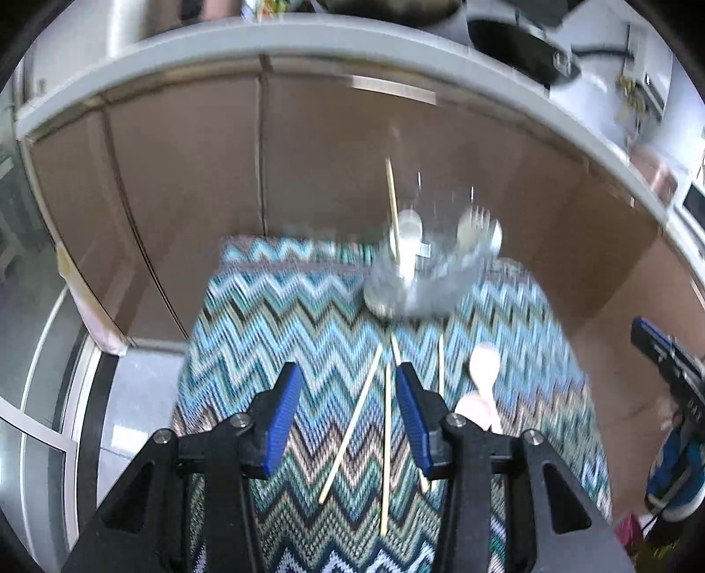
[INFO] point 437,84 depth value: 24.8cm
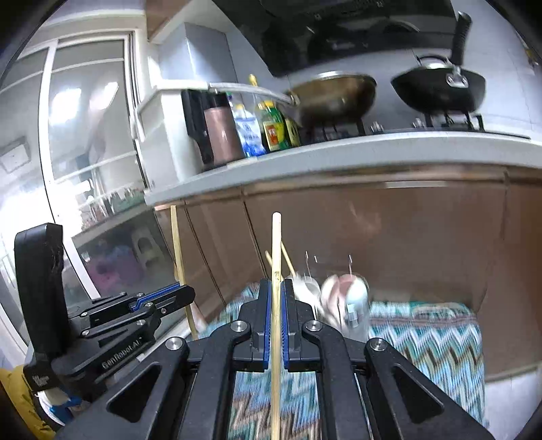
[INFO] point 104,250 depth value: 78.0cm
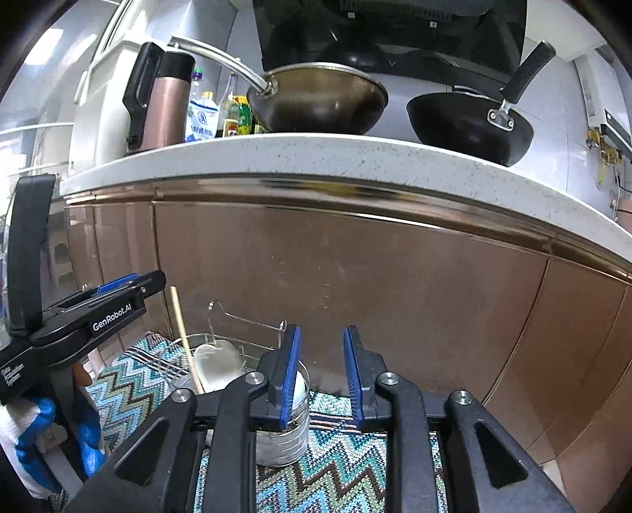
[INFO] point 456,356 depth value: 27.9cm
